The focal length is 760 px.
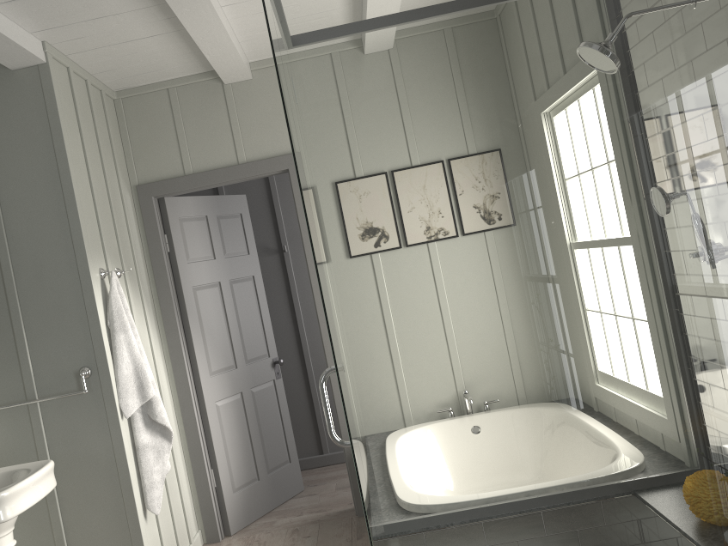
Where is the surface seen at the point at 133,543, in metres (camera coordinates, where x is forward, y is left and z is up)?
(3.49, 1.08, -1.27)

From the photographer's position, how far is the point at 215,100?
4503mm

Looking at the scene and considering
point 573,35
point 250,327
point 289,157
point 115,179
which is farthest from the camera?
point 250,327

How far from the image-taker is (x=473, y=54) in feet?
5.39

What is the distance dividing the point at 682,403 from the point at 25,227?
295 cm

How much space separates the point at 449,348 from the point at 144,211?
3.25 metres

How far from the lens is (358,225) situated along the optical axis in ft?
5.39

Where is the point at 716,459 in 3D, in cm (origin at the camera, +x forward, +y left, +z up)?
(166, -74, -39)

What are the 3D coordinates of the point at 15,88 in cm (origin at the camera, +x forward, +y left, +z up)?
(347, 164, 87)

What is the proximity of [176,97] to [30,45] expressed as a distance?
124 centimetres

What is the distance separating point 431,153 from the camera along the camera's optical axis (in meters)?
1.64

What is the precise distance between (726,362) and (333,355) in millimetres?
826

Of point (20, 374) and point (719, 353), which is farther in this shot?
point (20, 374)

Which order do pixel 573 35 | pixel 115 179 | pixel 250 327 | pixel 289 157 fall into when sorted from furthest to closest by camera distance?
pixel 250 327 → pixel 289 157 → pixel 115 179 → pixel 573 35

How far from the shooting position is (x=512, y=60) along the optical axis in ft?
5.39

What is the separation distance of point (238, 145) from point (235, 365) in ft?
4.64

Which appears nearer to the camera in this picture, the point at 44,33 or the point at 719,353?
the point at 719,353

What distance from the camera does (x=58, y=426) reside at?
349cm

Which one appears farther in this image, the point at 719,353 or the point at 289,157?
the point at 289,157

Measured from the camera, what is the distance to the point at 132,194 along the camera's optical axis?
4.49 metres

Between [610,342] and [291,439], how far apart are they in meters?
3.87

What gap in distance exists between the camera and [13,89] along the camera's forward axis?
347cm

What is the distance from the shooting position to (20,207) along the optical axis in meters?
3.48
